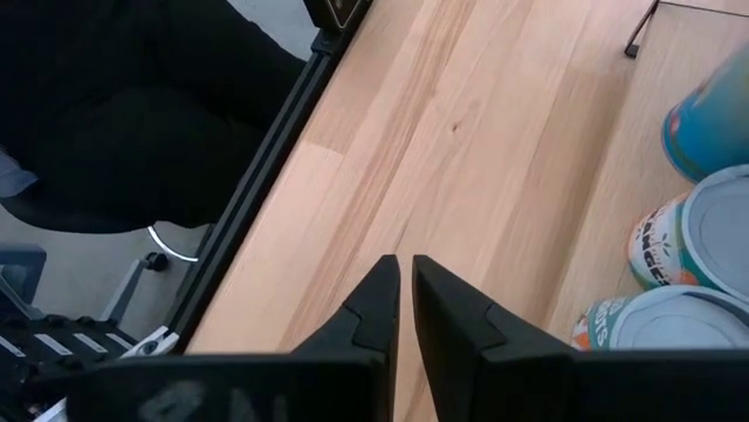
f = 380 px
Relative to the end effector, the cans at (x=702, y=223) falls on the right.
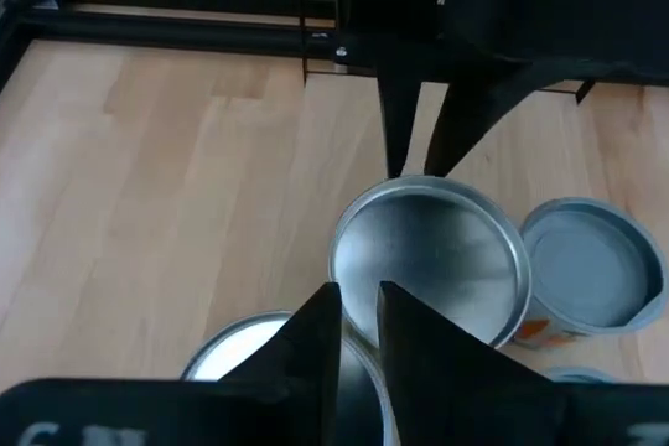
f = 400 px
Relative to the end effector, the silver-topped corn can at (x=434, y=259) falls on the right.
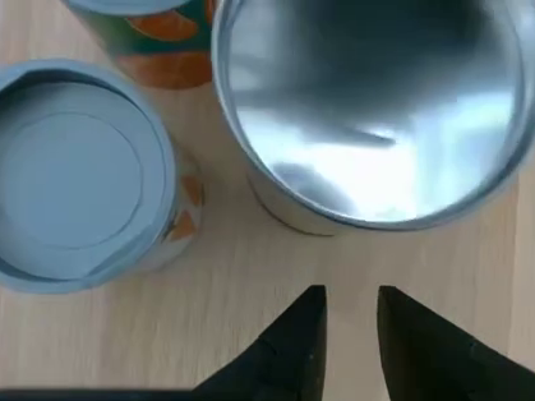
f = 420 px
Relative to the end effector, the pale-blue-topped can at (x=51, y=173) falls on the left.
